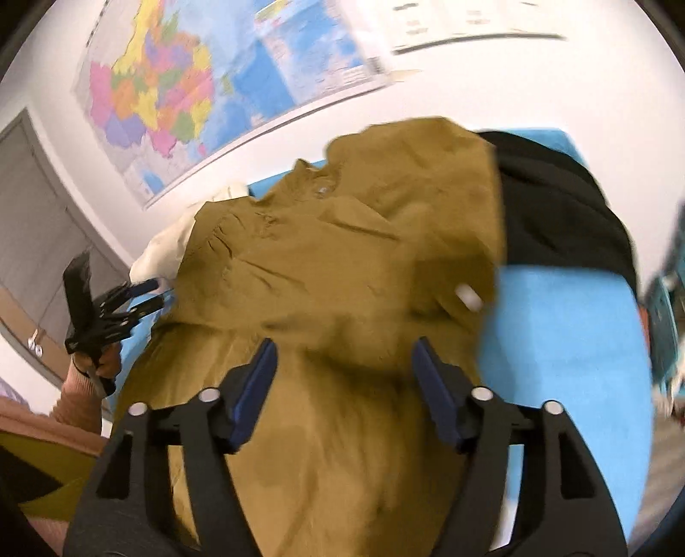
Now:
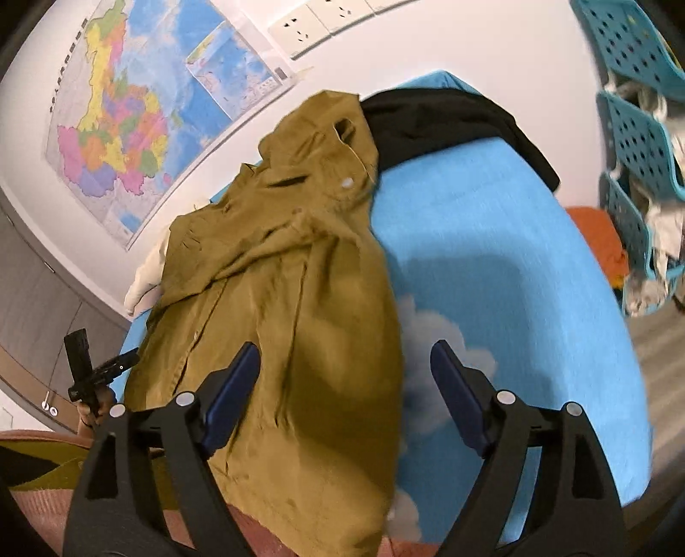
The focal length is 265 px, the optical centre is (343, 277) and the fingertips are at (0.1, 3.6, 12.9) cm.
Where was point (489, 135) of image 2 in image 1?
[614, 269]
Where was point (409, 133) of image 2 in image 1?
[543, 234]
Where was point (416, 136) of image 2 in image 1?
[549, 241]
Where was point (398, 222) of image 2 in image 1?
[511, 374]
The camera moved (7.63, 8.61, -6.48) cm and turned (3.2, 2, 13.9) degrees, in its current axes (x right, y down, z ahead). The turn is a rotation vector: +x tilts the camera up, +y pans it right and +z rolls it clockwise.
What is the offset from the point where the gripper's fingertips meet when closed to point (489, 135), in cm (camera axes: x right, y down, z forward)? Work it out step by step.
Match in image 1: (614, 269)
Lens distortion: too large to triangulate
Depth ≈ 20.1 cm
Right of the camera ≈ 14.2 cm
Down from the camera ≈ -13.8 cm
Offset = (right, down, depth) − fingertips = (14.2, -13.8, 20.1) − (0.1, 3.6, 12.9) = (14.1, -17.4, 7.2) cm
Would the fingertips close on that exact spot? no
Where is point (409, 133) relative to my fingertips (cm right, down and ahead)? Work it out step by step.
Match in image 1: (543, 234)
Lens distortion: too large to triangulate
Depth ≈ 24.4 cm
Right of the camera ≈ 7.0 cm
Down from the camera ≈ -15.1 cm
Offset = (right, down, depth) − fingertips = (7.0, -15.1, 24.4) − (0.1, 3.6, 12.9) = (6.9, -18.7, 11.5) cm
Would the fingertips close on that exact spot? no
